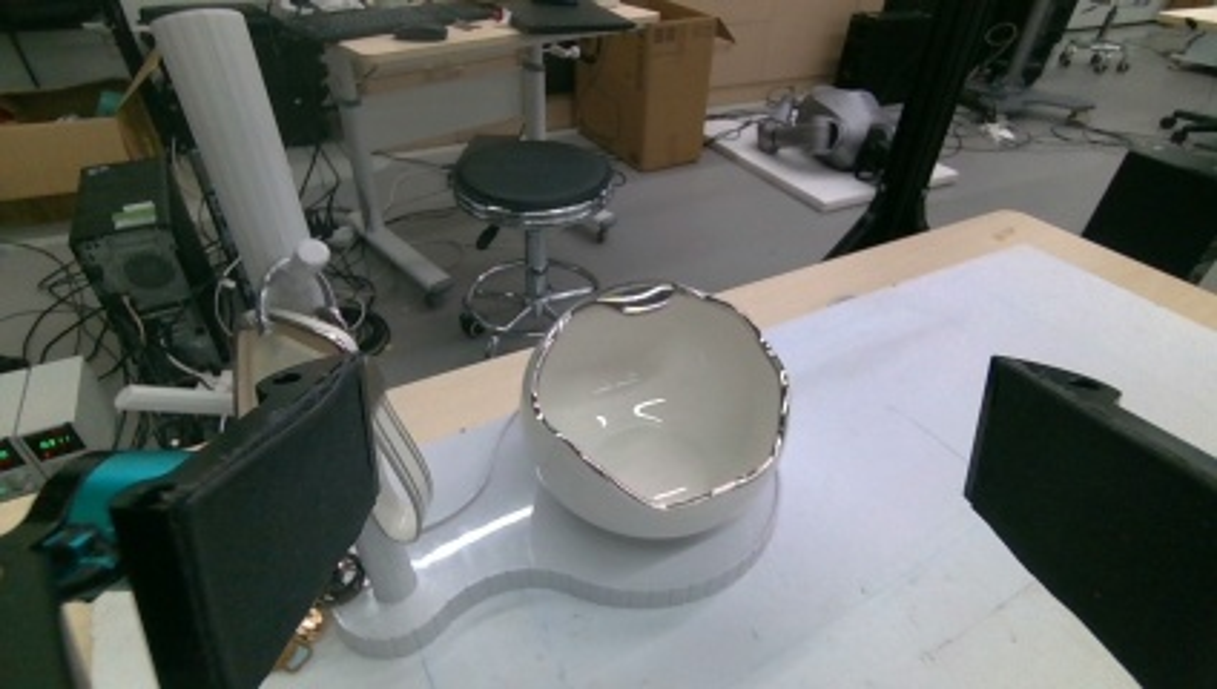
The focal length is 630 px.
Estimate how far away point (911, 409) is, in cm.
43.1
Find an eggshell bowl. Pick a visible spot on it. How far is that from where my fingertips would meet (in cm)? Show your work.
Where the fingertips would meet: at (661, 385), depth ≈ 11.4 cm
Eggshell bowl: at (658, 406), depth ≈ 36.9 cm
Ahead = object depth - fingertip depth = 36.9 - 11.4 = 25.5 cm
Right of the fingertips ≈ 2.0 cm
Down from the fingertips ≈ 2.9 cm
Straight-line distance = sqrt(ahead^2 + right^2 + down^2) = sqrt(25.5^2 + 2.0^2 + 2.9^2) = 25.7 cm
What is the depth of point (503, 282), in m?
1.667
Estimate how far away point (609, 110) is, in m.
2.440
